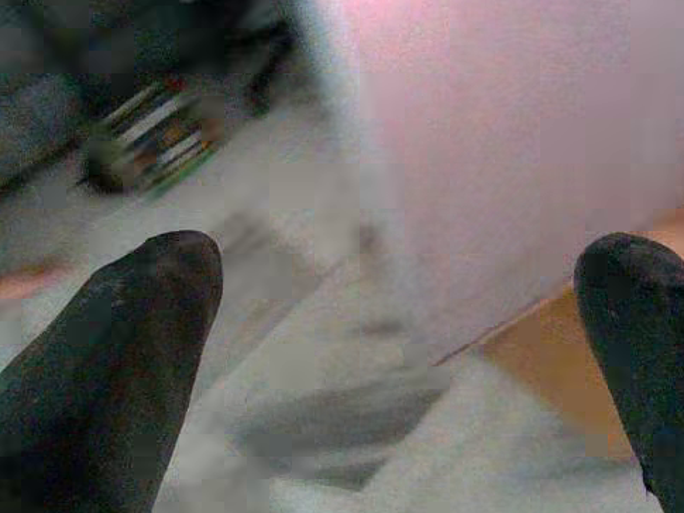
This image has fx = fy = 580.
I'm wondering how far the spot at pixel (x=660, y=282) is from the spot at pixel (x=126, y=347). In cm, please.
7.0

From the camera, how far is the spot at pixel (x=385, y=378), in cm?
94.4

Depth estimate for the spot at pixel (x=660, y=282), please. In cm, please.
7.7

If you stretched a string from the spot at pixel (x=468, y=479) straight to the spot at pixel (x=136, y=323), how long would it be, in cm?
82.2

Which of the spot at pixel (x=54, y=347) and the spot at pixel (x=265, y=436) is the camera farther from?
spot at pixel (x=265, y=436)

Give me the range from the camera to the spot at pixel (x=468, y=479). In cm, please.
80.9

